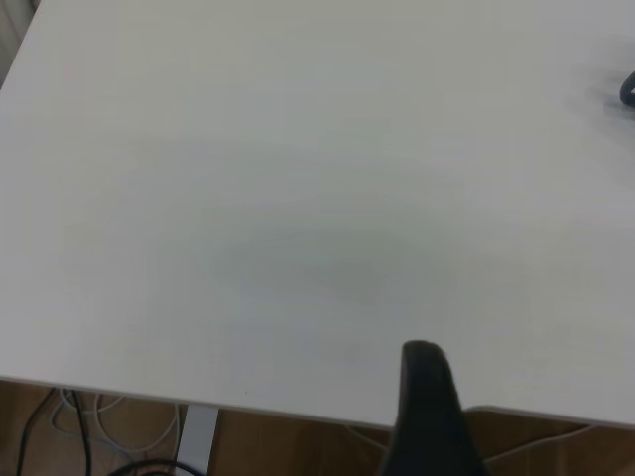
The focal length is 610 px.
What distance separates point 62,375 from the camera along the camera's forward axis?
44.7cm

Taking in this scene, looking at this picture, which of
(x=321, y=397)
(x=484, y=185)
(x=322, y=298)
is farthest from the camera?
(x=484, y=185)

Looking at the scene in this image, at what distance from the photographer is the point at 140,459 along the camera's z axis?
1.306m

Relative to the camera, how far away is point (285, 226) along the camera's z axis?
507mm

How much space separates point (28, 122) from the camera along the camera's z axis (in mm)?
543

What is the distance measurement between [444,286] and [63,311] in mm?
298

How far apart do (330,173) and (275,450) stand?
0.858m

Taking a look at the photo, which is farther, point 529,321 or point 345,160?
point 345,160

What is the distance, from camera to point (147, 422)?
133.3 centimetres

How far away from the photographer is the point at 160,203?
1.680ft

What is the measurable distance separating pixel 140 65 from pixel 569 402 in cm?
46.9

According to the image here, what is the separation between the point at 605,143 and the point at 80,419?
1.203 metres

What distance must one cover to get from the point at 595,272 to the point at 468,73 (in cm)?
22.1

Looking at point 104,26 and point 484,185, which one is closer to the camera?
point 484,185

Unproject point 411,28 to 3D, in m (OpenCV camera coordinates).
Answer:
(0.086, -0.216, 0.607)

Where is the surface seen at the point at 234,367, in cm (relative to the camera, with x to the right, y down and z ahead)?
(-6.7, 9.2, 45.5)

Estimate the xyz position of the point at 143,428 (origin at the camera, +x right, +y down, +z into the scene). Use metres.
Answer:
(-0.392, 0.399, 1.328)

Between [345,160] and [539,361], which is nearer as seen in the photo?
[539,361]

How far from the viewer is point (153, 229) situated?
1.644ft

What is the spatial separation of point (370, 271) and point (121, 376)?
0.205 m

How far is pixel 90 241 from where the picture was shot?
49.5 cm

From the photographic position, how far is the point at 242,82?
57.0 centimetres

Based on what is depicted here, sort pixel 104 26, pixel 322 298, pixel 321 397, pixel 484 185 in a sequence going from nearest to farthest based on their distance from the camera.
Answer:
pixel 321 397
pixel 322 298
pixel 484 185
pixel 104 26
